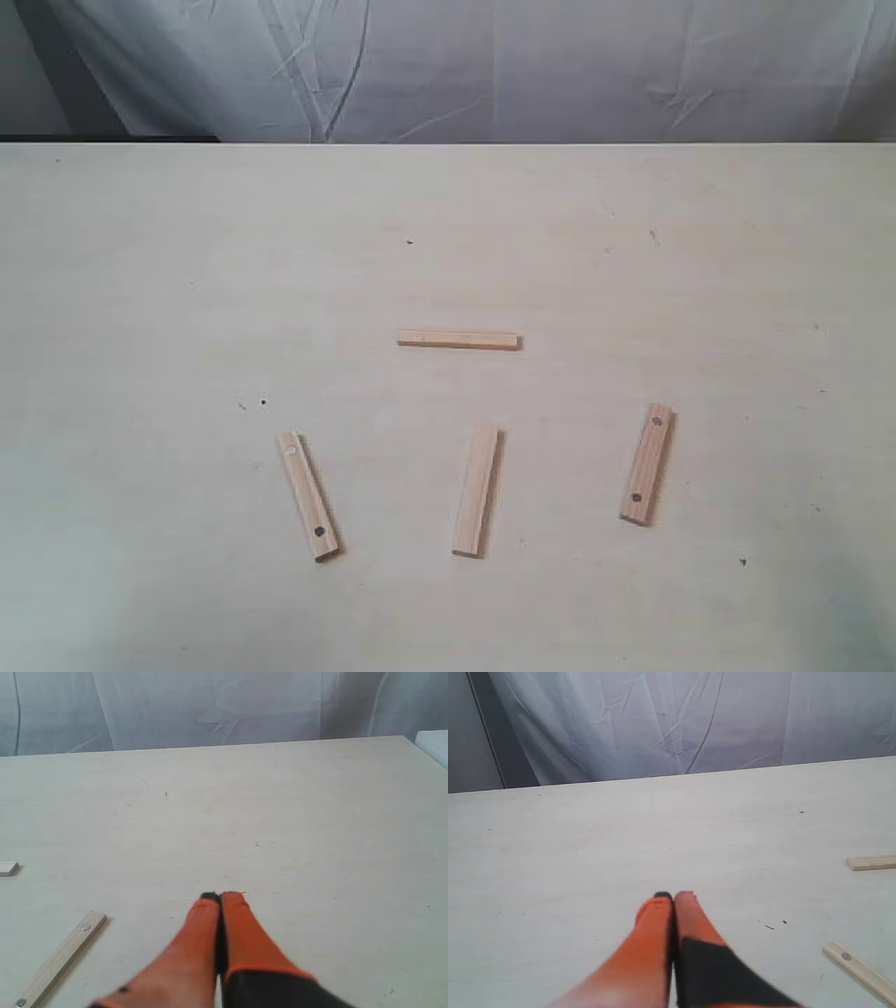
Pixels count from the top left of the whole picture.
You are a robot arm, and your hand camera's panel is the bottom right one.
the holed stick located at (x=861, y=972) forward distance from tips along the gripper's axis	12.8 cm
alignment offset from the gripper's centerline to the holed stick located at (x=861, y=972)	Right: 15.8 cm, down: 14.6 cm
